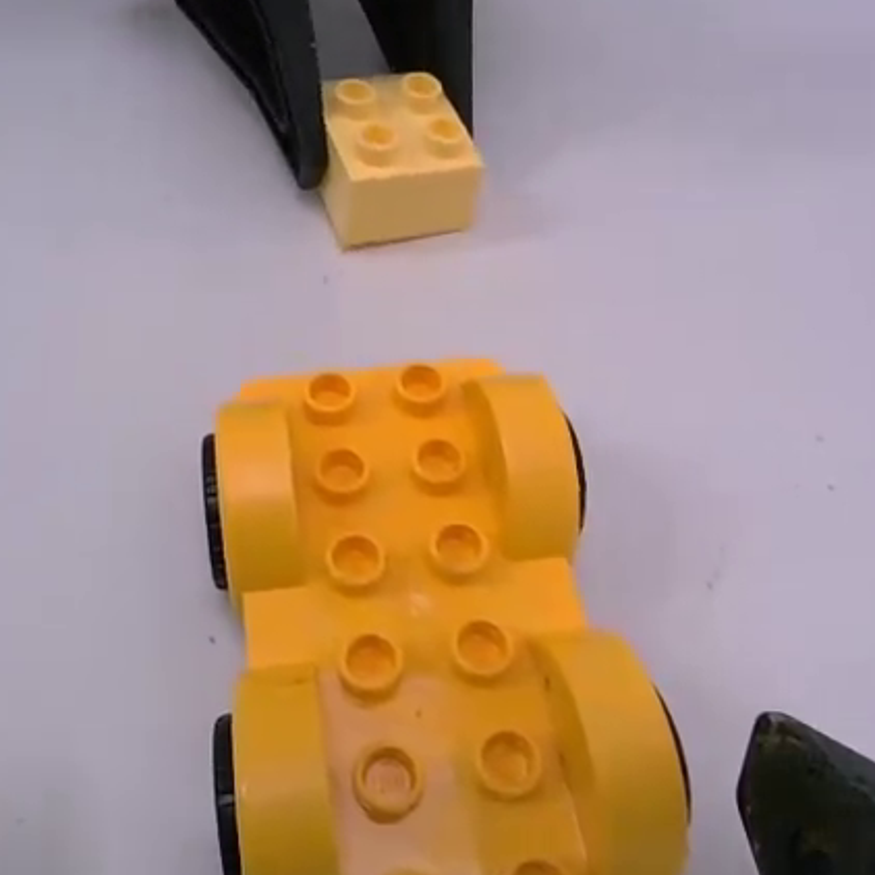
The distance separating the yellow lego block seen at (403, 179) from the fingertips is 13.1 centimeters.
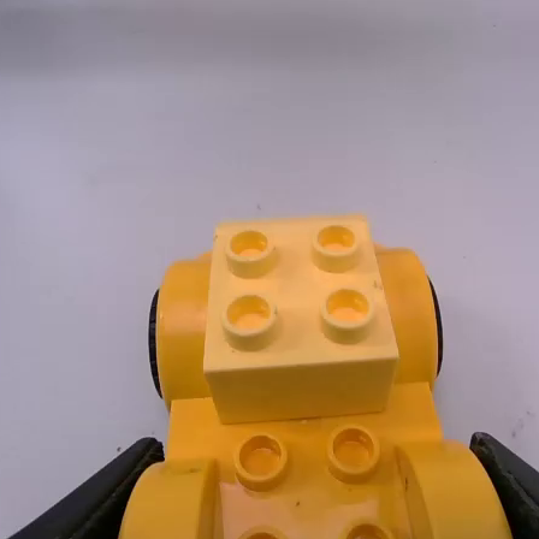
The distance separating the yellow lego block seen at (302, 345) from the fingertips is 3.2 centimeters.
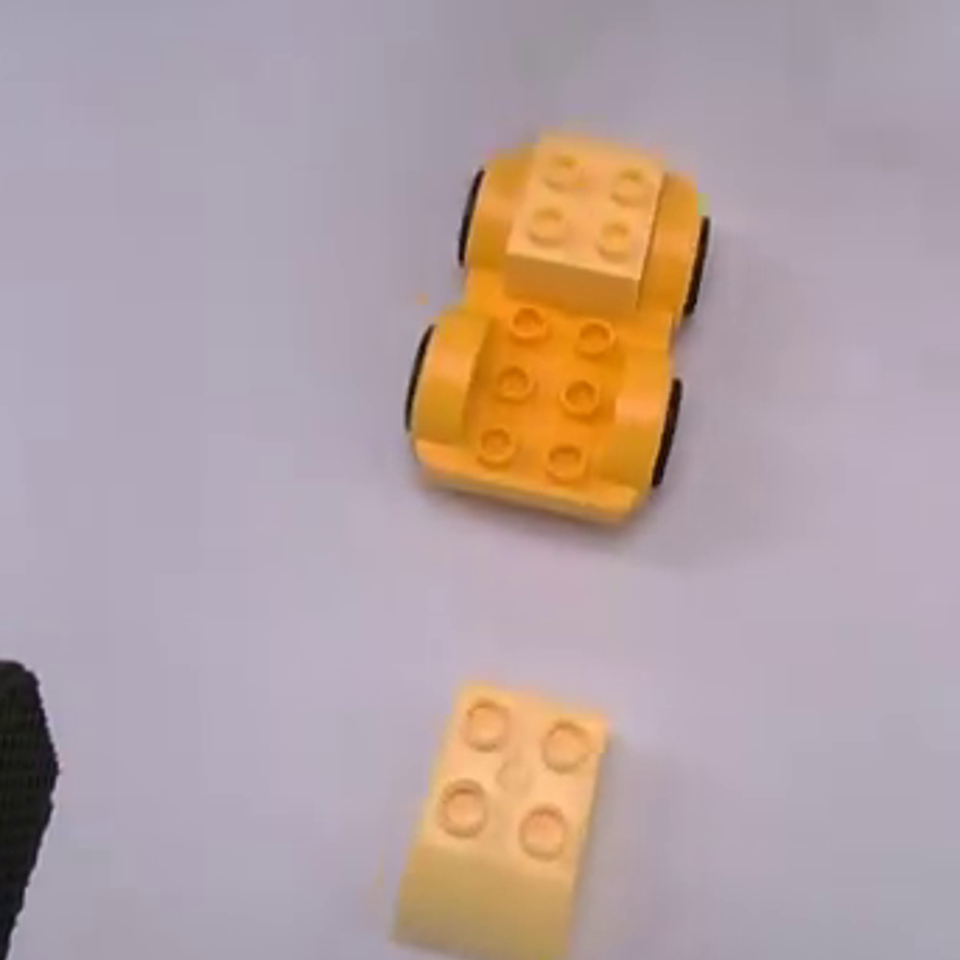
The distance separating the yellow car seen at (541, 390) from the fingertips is 16.0 centimeters.
